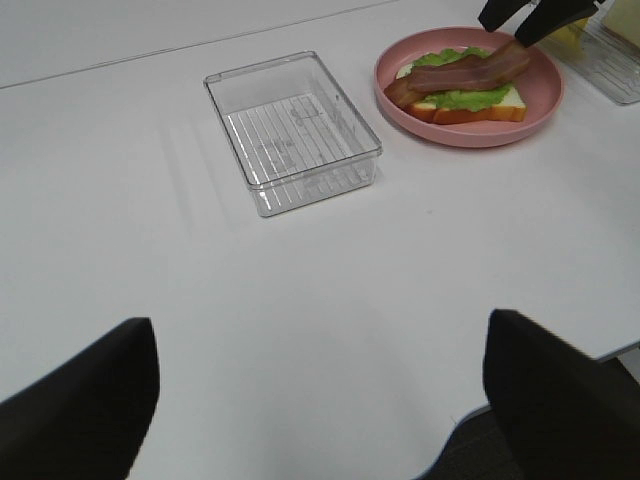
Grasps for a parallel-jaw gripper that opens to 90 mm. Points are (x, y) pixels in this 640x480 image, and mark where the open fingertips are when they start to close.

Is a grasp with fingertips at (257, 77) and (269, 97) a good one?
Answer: Yes

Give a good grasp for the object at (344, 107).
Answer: [[208, 160], [254, 146]]

